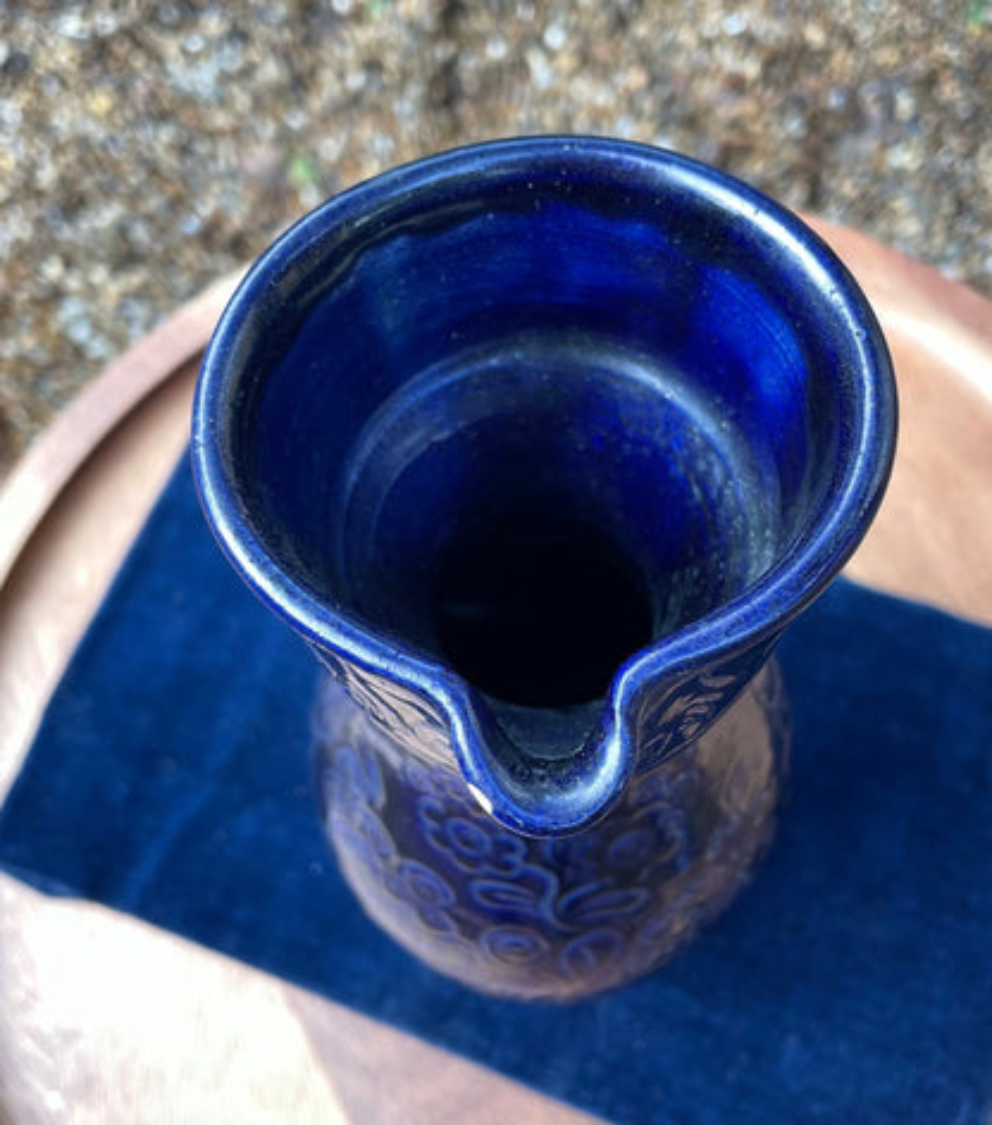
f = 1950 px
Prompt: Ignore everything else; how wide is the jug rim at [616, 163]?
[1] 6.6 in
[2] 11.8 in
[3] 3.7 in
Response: [3] 3.7 in

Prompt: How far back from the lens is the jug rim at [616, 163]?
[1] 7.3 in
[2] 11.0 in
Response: [2] 11.0 in

